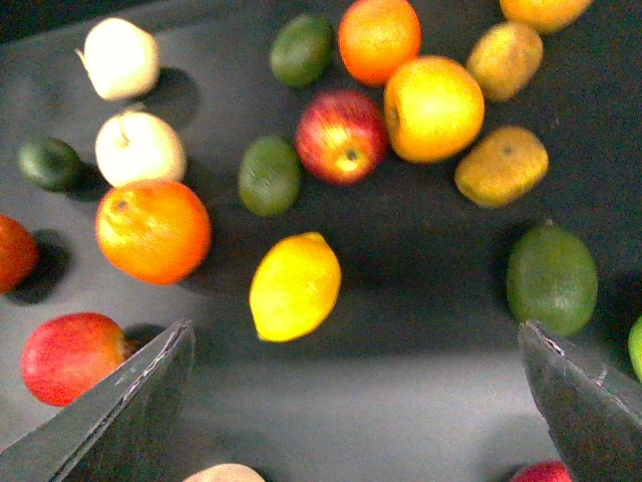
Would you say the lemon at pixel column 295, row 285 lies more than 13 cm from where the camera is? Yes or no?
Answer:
yes
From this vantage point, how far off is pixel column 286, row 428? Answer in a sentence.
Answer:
I'd say 32.5 cm.
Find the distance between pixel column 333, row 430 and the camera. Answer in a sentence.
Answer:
It's about 31.6 cm away.
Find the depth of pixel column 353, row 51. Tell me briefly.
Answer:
Maybe 37.5 cm.
